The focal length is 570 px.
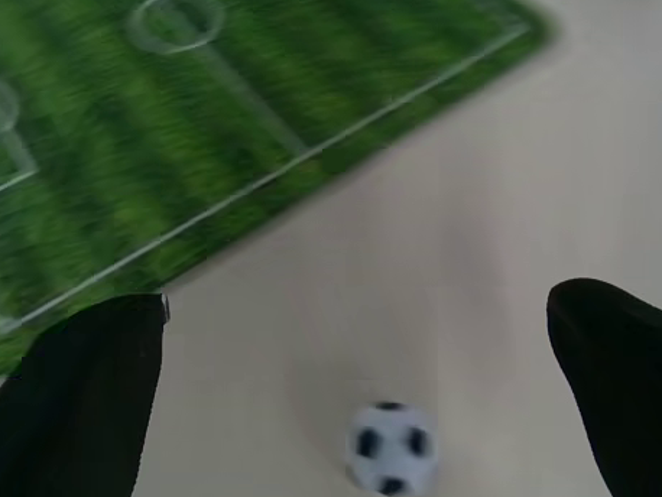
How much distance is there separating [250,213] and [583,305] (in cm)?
10.9

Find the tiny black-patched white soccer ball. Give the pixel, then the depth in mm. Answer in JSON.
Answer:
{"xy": [392, 451], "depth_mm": 137}

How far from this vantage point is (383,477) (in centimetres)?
13.4

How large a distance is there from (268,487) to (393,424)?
34 millimetres

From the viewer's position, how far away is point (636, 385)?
73 mm

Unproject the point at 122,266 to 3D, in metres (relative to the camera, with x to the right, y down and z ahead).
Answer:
(-0.060, 0.005, 0.165)

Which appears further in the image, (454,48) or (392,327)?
(454,48)

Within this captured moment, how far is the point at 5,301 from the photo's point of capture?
159 mm

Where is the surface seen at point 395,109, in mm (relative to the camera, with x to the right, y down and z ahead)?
(23, -49, 202)

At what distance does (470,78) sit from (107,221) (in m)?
0.135

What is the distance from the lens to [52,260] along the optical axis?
0.544 feet

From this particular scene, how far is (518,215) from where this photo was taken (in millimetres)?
177

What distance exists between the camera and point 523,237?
0.567ft

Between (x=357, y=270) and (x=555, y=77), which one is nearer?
(x=357, y=270)

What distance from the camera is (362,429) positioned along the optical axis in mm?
140

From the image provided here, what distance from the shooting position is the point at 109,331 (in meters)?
0.081

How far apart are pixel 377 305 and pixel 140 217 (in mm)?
77

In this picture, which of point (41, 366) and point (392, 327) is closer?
point (41, 366)
